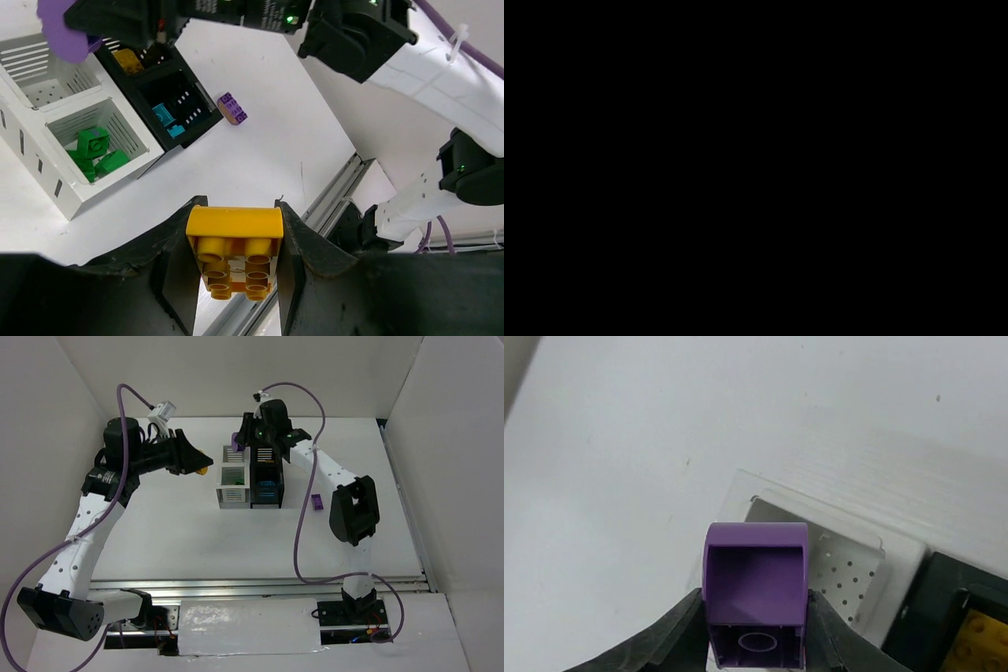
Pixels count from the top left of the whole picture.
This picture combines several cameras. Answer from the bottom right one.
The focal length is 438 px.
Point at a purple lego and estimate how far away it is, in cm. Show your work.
Location: (756, 592)
Endpoints: (702, 595), (807, 595)
Span in the image = 807 - 702 = 105 px
Actual span ≈ 3.2 cm
Distance from the camera = focal length · actual span / span in the image = 438 · 3.2 / 105 = 13.3 cm
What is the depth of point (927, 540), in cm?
31.1
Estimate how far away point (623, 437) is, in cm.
45.5
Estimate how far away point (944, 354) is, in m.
0.32
